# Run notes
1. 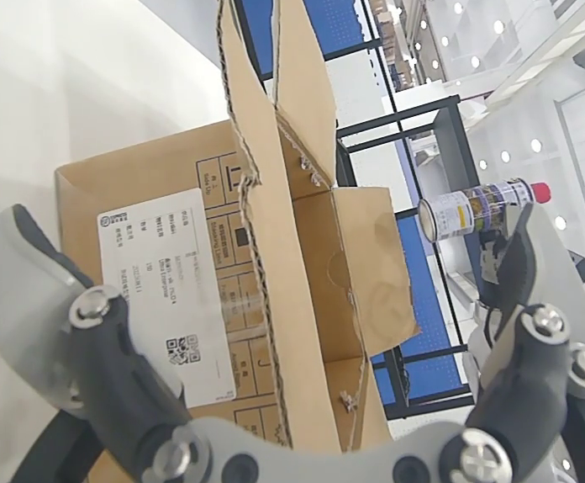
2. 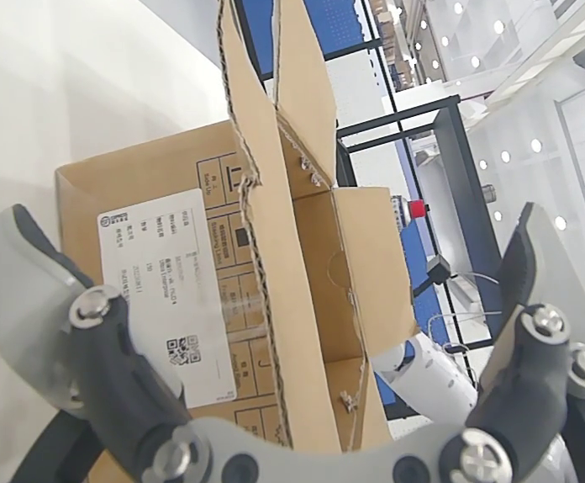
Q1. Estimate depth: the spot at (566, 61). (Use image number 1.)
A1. 4.68 m.

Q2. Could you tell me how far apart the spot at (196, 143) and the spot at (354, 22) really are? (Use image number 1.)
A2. 3.31 m.

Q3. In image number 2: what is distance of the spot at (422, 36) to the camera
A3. 5.82 m.

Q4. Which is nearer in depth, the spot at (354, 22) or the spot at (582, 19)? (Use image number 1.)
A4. The spot at (354, 22).

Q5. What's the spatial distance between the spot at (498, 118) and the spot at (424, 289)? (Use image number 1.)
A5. 4.54 m.

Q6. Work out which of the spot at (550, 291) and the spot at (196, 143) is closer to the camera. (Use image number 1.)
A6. The spot at (550, 291).

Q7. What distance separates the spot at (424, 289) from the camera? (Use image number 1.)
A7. 3.09 m.

